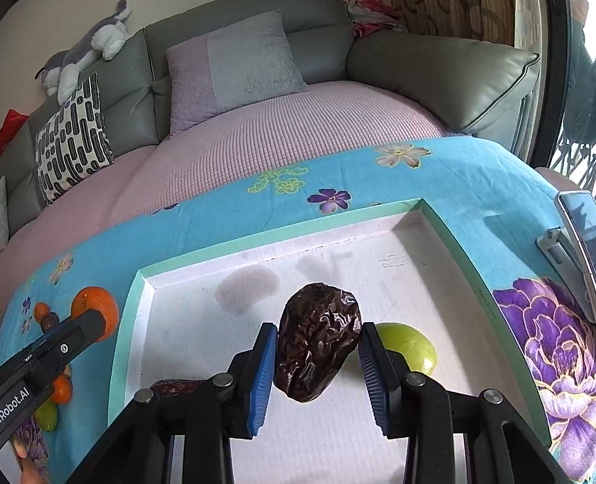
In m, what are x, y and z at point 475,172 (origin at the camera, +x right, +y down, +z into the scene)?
(0.223, -0.093, 0.276)

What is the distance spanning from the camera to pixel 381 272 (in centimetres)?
20.9

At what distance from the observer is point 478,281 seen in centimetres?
15.5

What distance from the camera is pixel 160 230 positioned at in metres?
0.33

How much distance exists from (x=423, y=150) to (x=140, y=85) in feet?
3.36

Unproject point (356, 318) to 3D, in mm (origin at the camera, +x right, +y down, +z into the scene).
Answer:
(25, 33, 110)

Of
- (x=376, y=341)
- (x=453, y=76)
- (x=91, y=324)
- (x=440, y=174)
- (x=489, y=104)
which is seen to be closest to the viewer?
(x=376, y=341)

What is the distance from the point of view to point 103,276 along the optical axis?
0.966ft

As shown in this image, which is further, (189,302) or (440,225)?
(189,302)

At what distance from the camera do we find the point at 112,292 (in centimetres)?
27.1

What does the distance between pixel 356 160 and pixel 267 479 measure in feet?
1.16

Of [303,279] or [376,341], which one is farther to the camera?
[303,279]

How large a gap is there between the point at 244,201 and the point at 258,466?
28.3cm

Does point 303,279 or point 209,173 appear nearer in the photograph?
point 303,279

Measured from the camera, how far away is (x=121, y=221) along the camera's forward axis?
423 millimetres

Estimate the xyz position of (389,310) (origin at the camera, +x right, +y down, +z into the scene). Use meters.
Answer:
(0.068, 0.051, 0.184)

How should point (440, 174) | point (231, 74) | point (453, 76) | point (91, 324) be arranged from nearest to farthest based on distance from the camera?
point (91, 324)
point (440, 174)
point (453, 76)
point (231, 74)

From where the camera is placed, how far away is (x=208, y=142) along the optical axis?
507 mm

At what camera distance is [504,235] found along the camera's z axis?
0.20 meters

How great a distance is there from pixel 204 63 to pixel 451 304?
0.81m

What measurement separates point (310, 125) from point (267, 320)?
36.8 centimetres

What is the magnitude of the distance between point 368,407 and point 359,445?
26 millimetres

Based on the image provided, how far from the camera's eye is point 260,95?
62.6 cm
